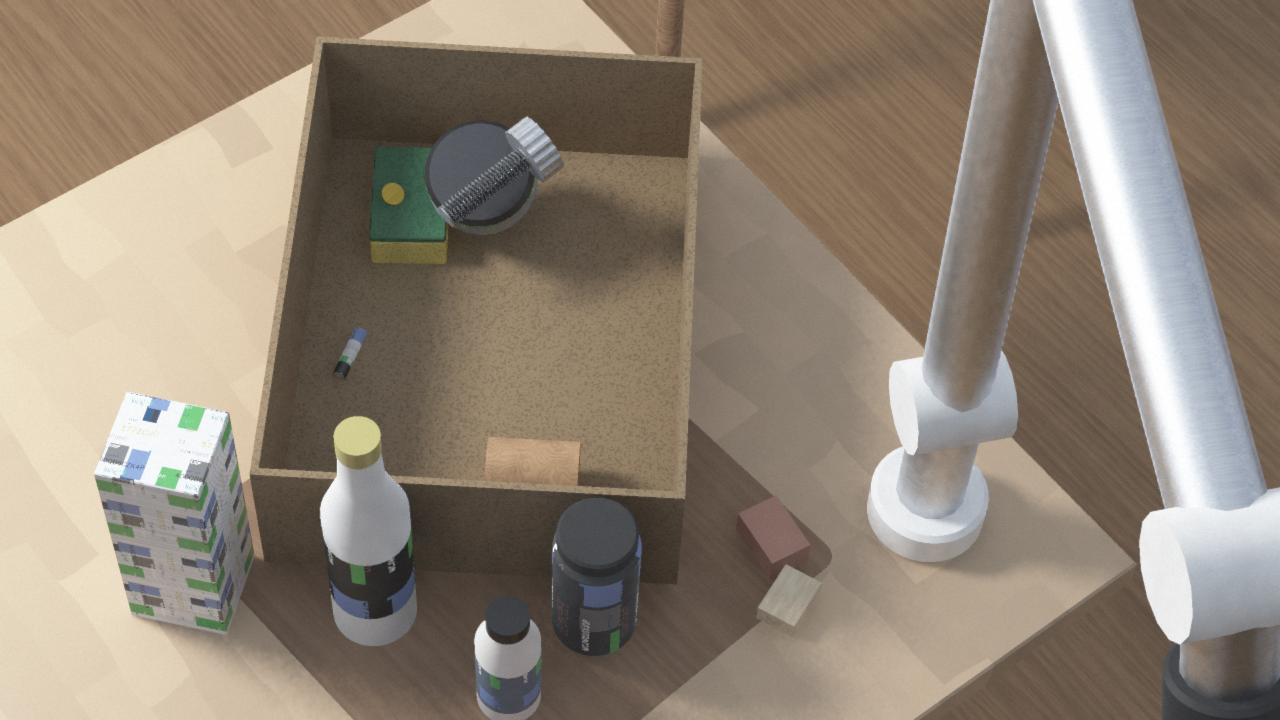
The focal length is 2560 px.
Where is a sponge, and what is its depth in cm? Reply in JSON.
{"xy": [408, 219], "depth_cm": 199.0}
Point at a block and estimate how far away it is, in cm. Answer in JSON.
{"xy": [772, 536], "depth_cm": 185.7}
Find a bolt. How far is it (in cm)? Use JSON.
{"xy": [503, 173], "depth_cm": 193.0}
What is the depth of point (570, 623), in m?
1.787
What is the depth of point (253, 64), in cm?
294.9
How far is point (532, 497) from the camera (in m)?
1.767
